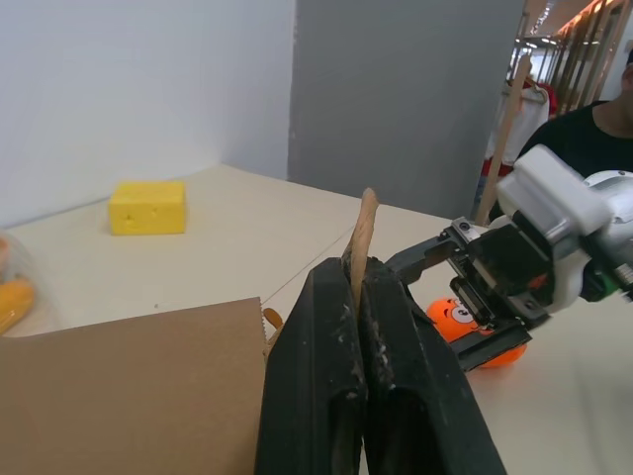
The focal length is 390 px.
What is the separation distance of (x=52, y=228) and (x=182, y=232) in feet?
0.55

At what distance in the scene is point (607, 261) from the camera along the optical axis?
170 mm

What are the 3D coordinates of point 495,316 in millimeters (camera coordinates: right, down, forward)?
(96, 41, 209)

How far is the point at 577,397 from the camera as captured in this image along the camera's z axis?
0.33m

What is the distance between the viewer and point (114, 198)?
0.51 metres

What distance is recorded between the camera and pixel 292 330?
6.7 centimetres

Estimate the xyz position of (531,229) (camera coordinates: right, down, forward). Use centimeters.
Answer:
(9.7, -0.5, 17.4)

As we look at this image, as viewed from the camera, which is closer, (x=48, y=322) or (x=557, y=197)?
(x=557, y=197)

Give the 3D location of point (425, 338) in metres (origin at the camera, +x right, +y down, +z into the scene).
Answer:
(0.018, 0.017, 0.065)

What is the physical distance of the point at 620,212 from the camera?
0.571ft

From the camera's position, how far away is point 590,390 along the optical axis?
0.34m

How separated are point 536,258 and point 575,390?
236mm

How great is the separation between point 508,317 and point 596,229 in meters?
0.06

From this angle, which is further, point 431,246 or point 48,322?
point 48,322

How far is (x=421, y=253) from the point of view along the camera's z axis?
8.19 inches

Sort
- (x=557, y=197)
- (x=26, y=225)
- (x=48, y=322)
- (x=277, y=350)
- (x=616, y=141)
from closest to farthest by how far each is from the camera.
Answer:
1. (x=277, y=350)
2. (x=557, y=197)
3. (x=48, y=322)
4. (x=26, y=225)
5. (x=616, y=141)

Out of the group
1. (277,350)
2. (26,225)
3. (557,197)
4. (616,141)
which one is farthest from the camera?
(616,141)

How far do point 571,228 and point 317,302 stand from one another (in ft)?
0.48

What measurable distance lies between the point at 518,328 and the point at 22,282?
42.4 cm

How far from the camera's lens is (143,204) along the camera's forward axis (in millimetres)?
510

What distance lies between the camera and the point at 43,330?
334 millimetres

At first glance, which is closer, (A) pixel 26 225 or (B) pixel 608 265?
(B) pixel 608 265

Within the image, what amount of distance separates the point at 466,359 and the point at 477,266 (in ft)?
0.16
